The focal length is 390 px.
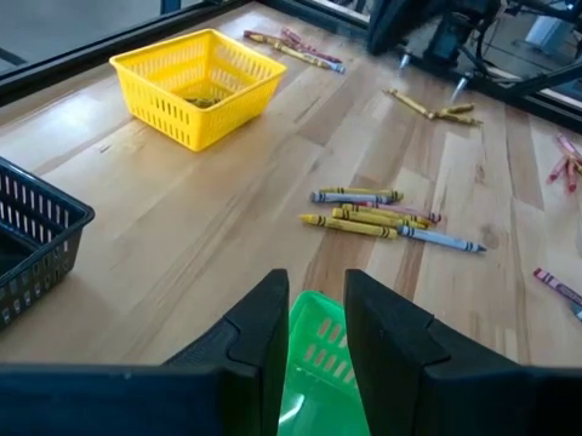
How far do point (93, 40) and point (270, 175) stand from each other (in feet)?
0.906

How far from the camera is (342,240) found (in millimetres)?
347

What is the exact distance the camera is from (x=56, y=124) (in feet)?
1.184

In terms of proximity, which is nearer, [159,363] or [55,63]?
[159,363]

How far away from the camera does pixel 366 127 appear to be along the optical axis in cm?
50.5

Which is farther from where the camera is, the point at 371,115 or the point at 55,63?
the point at 371,115

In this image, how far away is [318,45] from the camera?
0.668 meters

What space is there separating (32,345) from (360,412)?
0.649 ft

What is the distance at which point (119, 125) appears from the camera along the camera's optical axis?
382mm

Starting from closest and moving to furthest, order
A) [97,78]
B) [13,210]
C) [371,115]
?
[13,210]
[97,78]
[371,115]

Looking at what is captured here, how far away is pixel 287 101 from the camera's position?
1.650 ft

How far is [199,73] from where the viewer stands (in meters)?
0.469

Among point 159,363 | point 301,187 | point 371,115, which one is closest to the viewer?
point 159,363

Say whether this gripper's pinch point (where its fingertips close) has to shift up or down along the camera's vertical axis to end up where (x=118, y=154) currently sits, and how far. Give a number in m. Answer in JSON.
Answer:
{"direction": "up", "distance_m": 0.078}

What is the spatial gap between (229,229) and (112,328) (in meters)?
0.119

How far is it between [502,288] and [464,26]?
0.496m

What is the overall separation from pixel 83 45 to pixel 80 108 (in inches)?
4.04

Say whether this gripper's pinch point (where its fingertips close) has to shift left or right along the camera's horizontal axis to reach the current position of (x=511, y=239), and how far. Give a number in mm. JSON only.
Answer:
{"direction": "right", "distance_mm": 222}

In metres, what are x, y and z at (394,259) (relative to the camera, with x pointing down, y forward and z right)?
(0.037, 0.346, 0.091)

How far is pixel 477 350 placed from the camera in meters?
0.063

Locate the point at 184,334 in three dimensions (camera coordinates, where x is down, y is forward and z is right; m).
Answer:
(0.075, 0.250, -0.068)

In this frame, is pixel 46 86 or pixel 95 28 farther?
pixel 95 28

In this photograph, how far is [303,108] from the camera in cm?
50.0

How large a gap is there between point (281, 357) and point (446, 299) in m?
0.288

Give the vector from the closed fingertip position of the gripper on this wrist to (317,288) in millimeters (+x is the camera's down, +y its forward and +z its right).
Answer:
(35, 193, 11)

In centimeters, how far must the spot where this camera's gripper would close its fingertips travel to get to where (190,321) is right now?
17.2

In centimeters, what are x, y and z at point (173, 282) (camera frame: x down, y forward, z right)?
(4.6, 27.5, -8.2)
